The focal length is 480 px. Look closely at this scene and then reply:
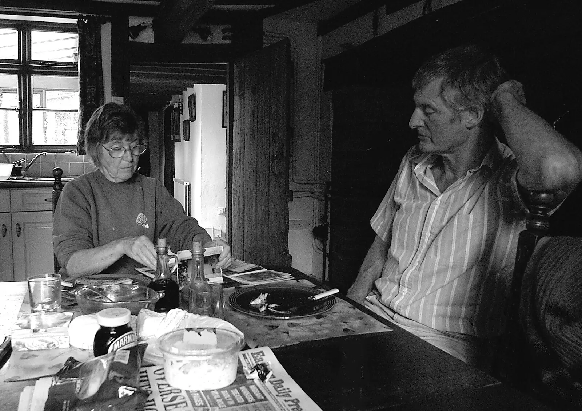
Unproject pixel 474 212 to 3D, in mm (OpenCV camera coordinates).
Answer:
(586, 23, 1524)

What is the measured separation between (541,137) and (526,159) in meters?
0.07

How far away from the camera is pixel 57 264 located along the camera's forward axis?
219 centimetres

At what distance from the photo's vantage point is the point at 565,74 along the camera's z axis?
6.92ft

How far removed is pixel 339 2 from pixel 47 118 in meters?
3.11

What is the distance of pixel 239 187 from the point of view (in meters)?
4.16

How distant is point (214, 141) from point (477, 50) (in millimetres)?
5854

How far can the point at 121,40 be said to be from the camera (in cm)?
401

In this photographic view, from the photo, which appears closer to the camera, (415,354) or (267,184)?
(415,354)

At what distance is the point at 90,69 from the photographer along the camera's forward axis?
12.9 feet

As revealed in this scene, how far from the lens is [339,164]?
12.7ft

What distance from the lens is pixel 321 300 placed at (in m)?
1.29

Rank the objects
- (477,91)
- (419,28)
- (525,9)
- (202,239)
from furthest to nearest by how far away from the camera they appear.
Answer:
(419,28) > (525,9) > (202,239) > (477,91)

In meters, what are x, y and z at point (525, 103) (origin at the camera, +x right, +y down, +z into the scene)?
(0.73, -0.32, 1.48)

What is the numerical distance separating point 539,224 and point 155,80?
658cm

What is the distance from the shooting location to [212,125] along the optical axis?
23.5ft

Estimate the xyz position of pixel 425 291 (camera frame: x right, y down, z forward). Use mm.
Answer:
(437, 280, 1551)

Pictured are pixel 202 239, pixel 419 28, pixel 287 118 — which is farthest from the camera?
pixel 287 118

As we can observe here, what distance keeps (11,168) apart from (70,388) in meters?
4.44

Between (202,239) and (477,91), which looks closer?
(477,91)

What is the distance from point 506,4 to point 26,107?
4351 millimetres

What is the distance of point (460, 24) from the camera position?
267 cm

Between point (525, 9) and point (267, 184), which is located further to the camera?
point (267, 184)
